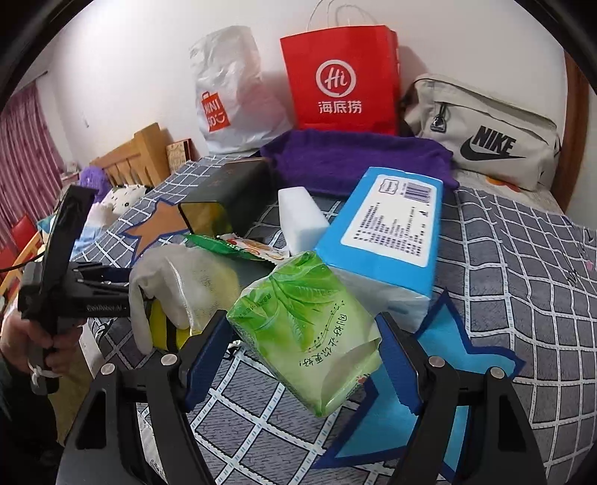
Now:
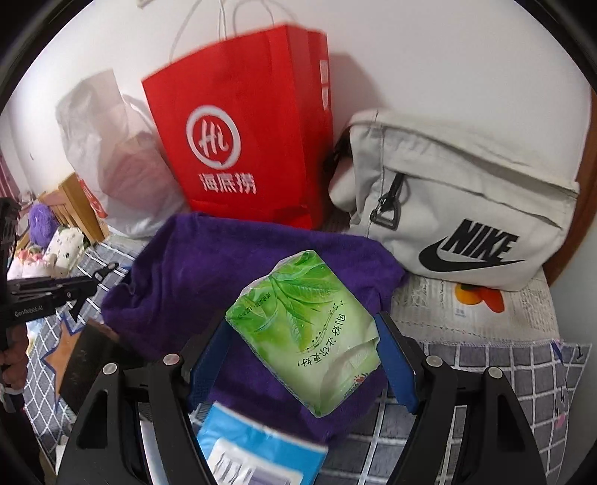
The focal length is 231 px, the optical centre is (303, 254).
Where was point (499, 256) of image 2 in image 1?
[507, 151]
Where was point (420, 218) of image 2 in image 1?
[457, 127]
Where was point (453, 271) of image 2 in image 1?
[482, 160]
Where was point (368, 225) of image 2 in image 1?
[429, 132]
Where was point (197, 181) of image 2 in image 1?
[316, 106]
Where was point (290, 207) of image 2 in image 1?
[382, 123]
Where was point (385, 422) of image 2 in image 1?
[465, 215]
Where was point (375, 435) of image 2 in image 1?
[462, 221]
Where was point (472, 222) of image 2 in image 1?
[486, 128]
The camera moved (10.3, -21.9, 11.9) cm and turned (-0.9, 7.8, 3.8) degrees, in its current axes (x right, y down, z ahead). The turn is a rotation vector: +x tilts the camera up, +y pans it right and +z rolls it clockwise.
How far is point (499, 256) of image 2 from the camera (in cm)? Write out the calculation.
Match in image 1: (507, 151)
Lens distortion: too large to triangulate
Depth by eye: about 19.0 cm
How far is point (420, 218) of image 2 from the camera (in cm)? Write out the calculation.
Match in image 1: (457, 127)
Lens distortion: too large to triangulate
Depth by eye: about 21.4 cm
